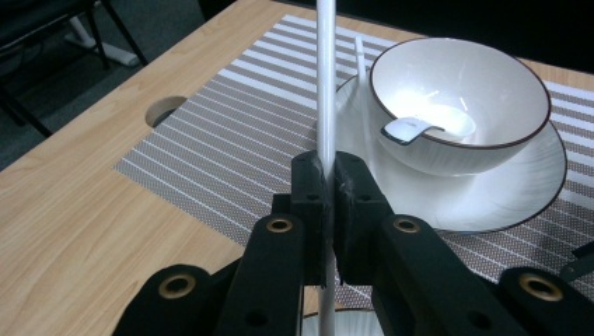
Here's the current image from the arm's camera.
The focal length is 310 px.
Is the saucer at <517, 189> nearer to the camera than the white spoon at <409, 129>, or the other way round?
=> Closer: the white spoon
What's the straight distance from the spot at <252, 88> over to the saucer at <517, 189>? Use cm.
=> Around 25.6 cm.
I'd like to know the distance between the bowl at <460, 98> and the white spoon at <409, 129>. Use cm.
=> I get 11.1 cm.
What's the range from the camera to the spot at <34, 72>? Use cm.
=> It's 140.9 cm away.
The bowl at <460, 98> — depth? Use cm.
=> I'd say 24.3 cm.
